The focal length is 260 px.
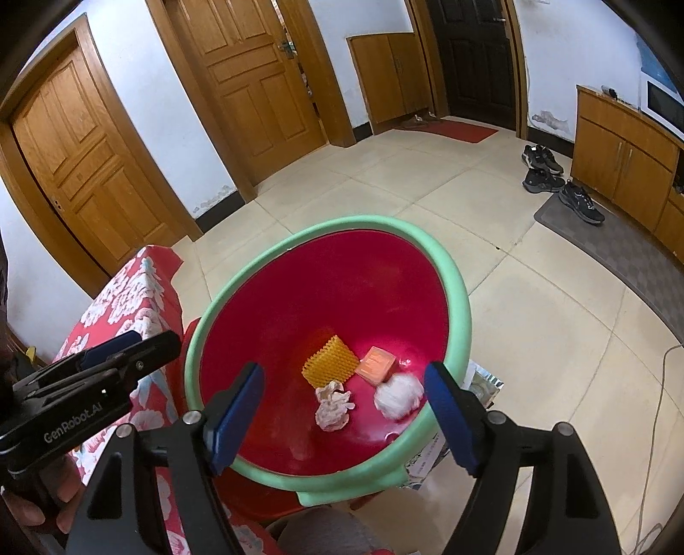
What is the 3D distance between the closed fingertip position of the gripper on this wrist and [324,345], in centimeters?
26.0

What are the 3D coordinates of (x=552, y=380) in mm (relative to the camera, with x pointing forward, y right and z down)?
(506, 559, 221)

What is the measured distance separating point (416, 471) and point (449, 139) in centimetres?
191.9

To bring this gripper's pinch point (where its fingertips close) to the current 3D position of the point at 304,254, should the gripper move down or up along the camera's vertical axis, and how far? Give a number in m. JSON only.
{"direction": "up", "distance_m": 0.084}

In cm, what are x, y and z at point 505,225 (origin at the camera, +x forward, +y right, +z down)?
(88.0, 64.9, -28.7)

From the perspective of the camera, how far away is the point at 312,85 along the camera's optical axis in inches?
59.39

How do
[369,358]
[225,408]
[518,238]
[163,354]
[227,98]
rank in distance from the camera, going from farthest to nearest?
[227,98] → [518,238] → [369,358] → [163,354] → [225,408]

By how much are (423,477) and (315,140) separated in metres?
2.255

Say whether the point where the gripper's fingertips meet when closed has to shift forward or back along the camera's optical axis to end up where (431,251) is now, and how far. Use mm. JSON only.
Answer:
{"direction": "forward", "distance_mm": 46}

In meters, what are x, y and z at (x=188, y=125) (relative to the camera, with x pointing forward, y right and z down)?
(1.093, -0.908, -1.010)

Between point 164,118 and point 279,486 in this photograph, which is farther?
point 164,118

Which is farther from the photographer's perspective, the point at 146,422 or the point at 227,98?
the point at 227,98

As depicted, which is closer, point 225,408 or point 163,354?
point 225,408

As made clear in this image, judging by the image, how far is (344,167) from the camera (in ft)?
5.073

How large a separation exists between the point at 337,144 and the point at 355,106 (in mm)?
372

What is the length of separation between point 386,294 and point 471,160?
1435 mm

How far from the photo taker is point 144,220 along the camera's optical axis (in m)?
1.405

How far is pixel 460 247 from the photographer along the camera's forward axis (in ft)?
2.885

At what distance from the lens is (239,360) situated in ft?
0.904

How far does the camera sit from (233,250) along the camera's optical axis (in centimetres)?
130.5

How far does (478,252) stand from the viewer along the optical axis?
0.841 m

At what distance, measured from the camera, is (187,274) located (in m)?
1.315

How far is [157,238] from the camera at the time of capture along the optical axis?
1.534 m

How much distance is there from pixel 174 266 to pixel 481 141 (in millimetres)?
1913

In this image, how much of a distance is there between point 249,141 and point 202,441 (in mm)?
2008

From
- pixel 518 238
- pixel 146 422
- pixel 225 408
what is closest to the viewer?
pixel 225 408

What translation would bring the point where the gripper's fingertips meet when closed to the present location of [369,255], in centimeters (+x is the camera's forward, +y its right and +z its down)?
(13.3, 2.6, -7.9)
